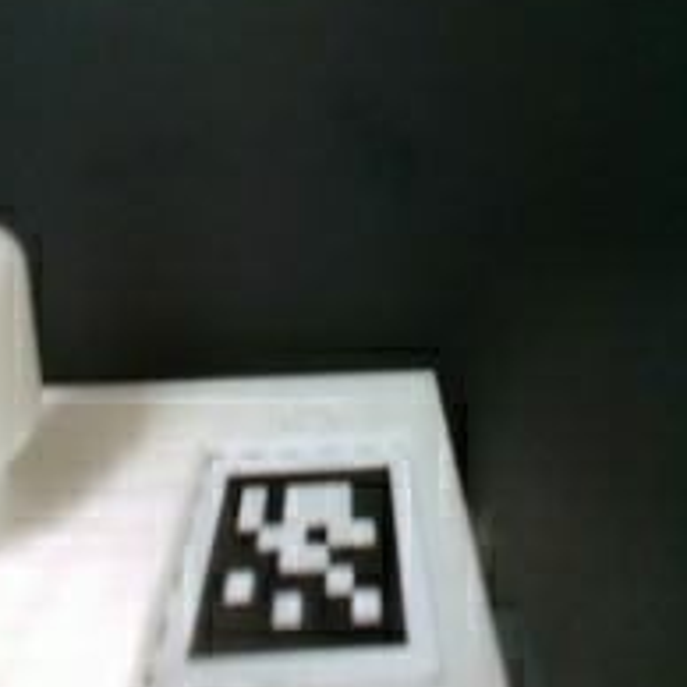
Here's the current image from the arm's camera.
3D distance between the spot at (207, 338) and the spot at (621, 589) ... 0.077 metres
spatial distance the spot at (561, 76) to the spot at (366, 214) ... 0.031 metres
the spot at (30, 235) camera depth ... 0.087 metres
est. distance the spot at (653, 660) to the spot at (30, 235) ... 0.114 metres
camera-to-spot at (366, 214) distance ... 0.087 metres
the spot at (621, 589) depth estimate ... 0.099 metres
